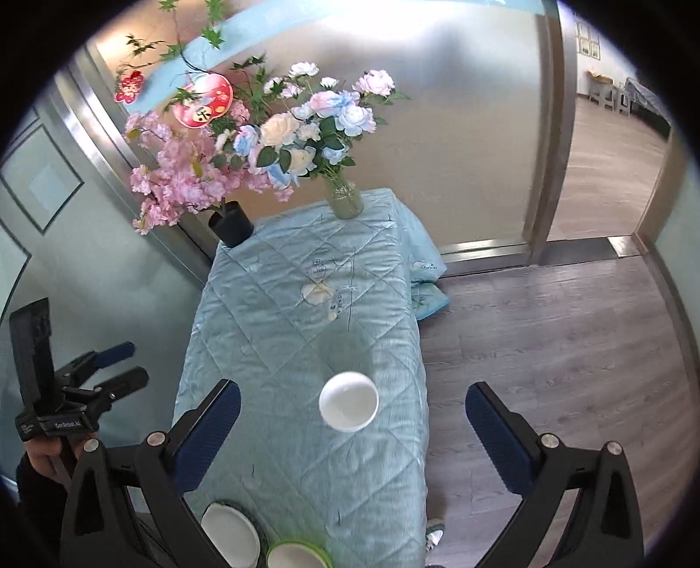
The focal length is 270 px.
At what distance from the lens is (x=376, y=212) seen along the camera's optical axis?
657 millimetres

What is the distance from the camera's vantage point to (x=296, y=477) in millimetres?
372

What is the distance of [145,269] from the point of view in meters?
0.755

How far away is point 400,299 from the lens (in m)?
0.503

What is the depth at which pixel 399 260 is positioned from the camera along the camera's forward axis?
55.4 centimetres

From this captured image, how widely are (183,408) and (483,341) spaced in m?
0.938

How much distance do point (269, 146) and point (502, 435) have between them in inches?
17.40

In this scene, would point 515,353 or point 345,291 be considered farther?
point 515,353

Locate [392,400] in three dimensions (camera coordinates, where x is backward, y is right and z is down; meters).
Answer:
(-0.405, 0.062, 0.164)

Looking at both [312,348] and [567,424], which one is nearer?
[312,348]

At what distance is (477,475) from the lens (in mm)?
619

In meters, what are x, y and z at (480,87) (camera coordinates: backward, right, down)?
(-0.488, 0.342, -0.572)

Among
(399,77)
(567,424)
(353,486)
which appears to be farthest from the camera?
(567,424)

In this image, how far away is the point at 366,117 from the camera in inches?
15.55

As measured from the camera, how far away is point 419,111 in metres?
0.574

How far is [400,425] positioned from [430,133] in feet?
2.394

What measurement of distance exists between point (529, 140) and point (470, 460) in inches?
40.23

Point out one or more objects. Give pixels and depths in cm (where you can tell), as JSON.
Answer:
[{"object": "small white bowl", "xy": [349, 406], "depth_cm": 40.2}, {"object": "light blue quilted cloth", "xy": [271, 332], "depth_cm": 54.4}, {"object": "dark-rimmed plate", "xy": [230, 542]}]
